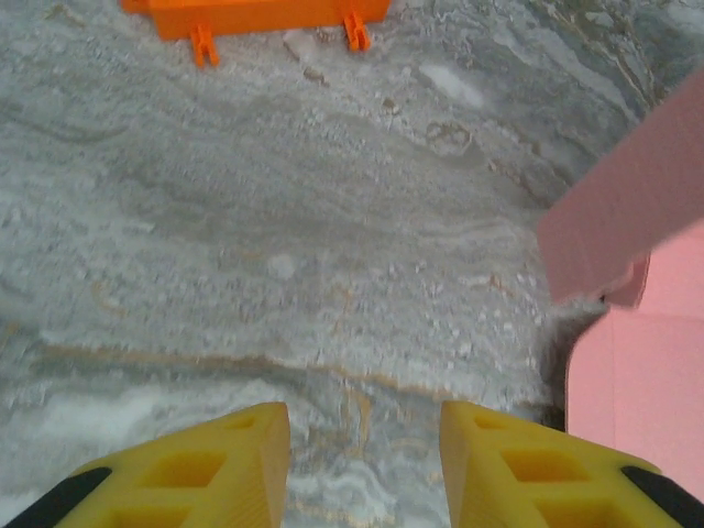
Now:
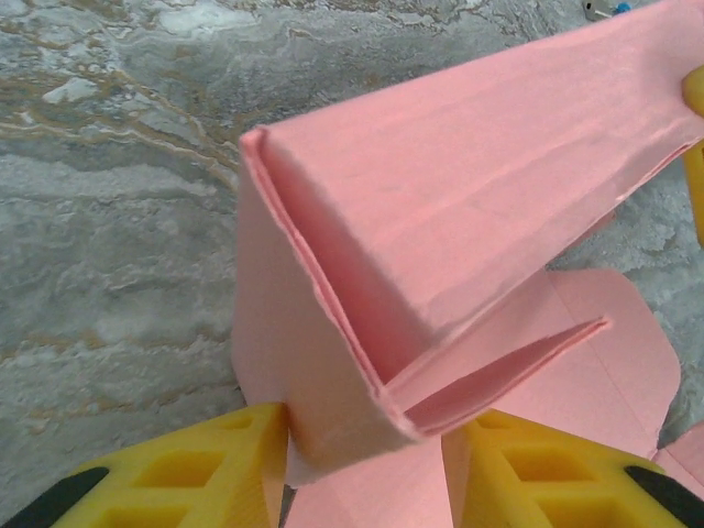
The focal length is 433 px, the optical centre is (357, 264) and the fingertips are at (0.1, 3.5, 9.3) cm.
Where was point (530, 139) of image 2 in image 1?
out of view
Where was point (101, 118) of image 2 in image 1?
[604, 42]
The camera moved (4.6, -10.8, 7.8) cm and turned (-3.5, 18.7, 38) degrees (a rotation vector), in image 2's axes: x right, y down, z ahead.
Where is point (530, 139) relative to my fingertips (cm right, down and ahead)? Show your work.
Match in image 1: out of view, so can't triangulate
Depth by eye ≈ 7.9 cm
Right of the camera = (x - centre x) · depth / focal length = (530 - 357) · 7.9 / 433 = 3.2 cm
Down from the camera = (y - centre y) · depth / focal length = (139 - 264) · 7.9 / 433 = -2.3 cm
Offset = (right, down, depth) - fingertips = (3.2, -2.3, 7.9) - (0.1, 3.5, 9.3) = (3.1, -5.8, -1.4) cm
Is that point where the fingertips would close? no
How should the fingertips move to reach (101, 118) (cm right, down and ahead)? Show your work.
Match in image 1: (604, 42)
Lens distortion: small
Without the rotation = (604, 42) rotated by (3.5, -18.7, -38) degrees = (273, -35)
Shift in x = 273 - 101 = 172 px
Pixels from centre = 273 - 357 = -84 px
Depth = (focal length · move right - pixels from centre · move ahead) / shift = (433 · 4.6 - (-84) · 7.8) / 172 = (1991.8 - (-655.2)) / 172 = 2647 / 172 = 15.4 cm
Right of the camera ≈ -9.3 cm
Down from the camera ≈ -5.2 cm
Offset = (right, down, depth) - fingertips = (-9.3, -5.2, 15.4) - (0.1, 3.5, 9.3) = (-9.4, -8.7, 6.1) cm
Is that point where the fingertips would close? no
